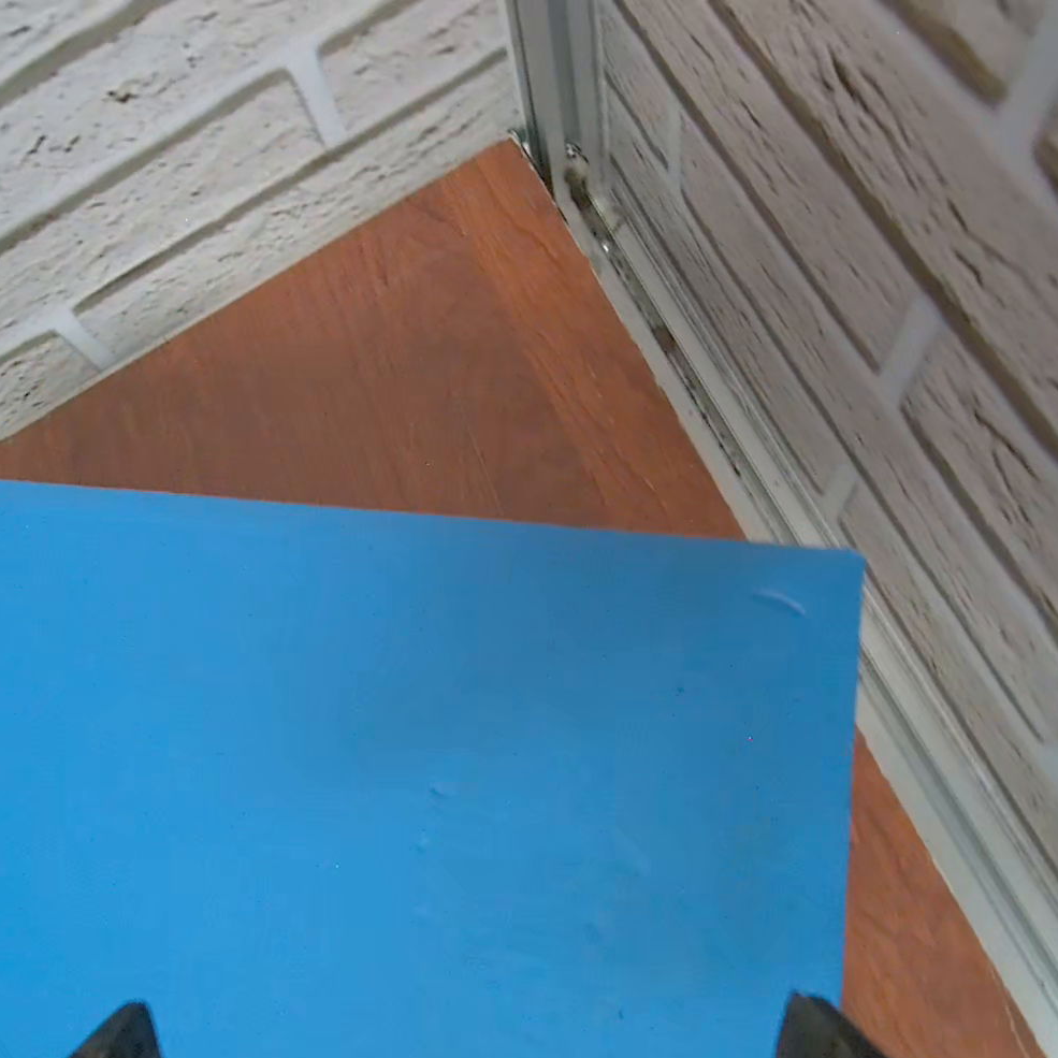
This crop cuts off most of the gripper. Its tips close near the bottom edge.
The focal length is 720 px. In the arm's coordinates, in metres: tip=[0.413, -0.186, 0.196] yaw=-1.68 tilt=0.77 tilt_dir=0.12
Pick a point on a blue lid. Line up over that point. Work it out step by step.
Blue lid: pixel (262, 781)
Where the gripper would land: (549, 970)
Error right in the picture ~ -0.071 m
Error up in the picture ~ 0.039 m
Picture right, in the arm's axes = (cos(yaw), sin(yaw)) = (cos(-1.68), sin(-1.68)) = (-0.109, -0.994)
Picture up, in the arm's axes = (-sin(yaw), cos(yaw)) = (0.994, -0.109)
Move = error right * picture right + error up * picture up = -0.071 * (-0.109, -0.994) + 0.039 * (0.994, -0.109) = (0.047, 0.066) m
Target = tip + move = (0.413, -0.186) + (0.047, 0.066) = (0.460, -0.120) m
Distance to move = sqrt(0.047**2 + 0.066**2) = 0.081 m
Lined up already (within 0.02 m)? 0.081 >= 0.02, so no
